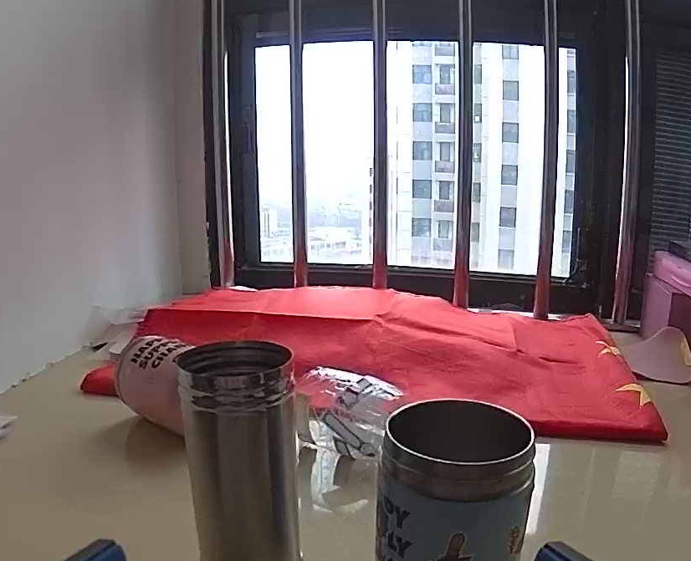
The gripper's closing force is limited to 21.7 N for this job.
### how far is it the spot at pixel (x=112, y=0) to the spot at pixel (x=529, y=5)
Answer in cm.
Around 66.0 cm.

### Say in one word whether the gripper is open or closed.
Open

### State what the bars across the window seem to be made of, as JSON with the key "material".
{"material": "metal"}

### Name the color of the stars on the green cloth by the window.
The cloth is red; its stars are yellow.

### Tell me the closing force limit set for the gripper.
The gripper's closing force limit is 21.7 N.

